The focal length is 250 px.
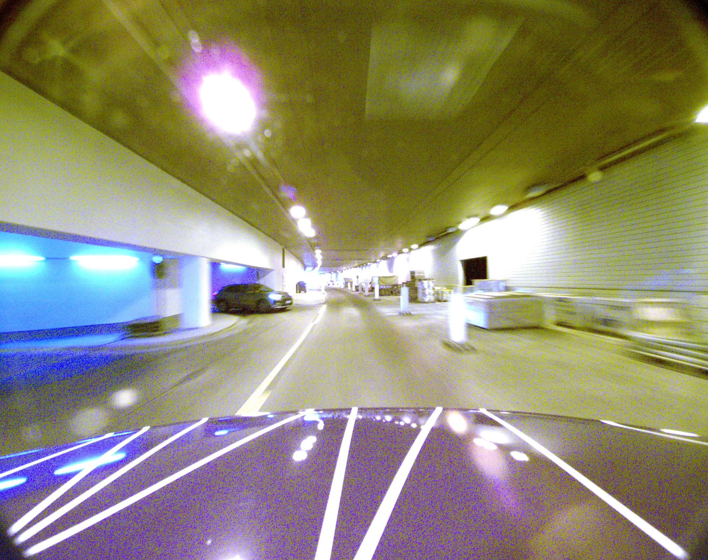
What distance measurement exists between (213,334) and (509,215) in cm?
1217

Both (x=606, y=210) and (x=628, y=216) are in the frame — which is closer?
(x=628, y=216)

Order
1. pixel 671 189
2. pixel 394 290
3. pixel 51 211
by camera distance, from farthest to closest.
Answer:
1. pixel 394 290
2. pixel 671 189
3. pixel 51 211

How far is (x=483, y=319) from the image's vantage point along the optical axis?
6.88 meters

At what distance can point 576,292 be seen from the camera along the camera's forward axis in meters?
7.59

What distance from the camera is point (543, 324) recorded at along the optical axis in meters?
6.88

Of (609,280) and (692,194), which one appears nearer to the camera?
(692,194)

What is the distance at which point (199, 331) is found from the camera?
26.2 feet

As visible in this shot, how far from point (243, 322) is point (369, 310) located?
6.19 metres

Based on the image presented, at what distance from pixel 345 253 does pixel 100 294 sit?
1990cm

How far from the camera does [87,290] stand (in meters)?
7.68

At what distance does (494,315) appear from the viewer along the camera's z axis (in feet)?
22.0

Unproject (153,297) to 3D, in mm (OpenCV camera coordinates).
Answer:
(-6462, 563, 8033)

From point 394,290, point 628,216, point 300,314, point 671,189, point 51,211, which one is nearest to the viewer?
point 51,211

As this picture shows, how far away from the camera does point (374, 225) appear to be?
1285cm

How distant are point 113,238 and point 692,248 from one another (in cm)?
1170

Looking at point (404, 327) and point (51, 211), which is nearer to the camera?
point (51, 211)

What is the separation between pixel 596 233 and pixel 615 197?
3.20 ft

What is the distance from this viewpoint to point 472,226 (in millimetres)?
12944

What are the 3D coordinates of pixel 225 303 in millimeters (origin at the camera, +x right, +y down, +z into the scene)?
(-6833, 1255, 13230)

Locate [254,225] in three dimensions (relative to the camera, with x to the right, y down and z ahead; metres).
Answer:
(-4.74, -2.60, 11.94)

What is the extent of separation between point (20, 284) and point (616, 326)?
1614cm

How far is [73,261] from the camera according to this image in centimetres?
764
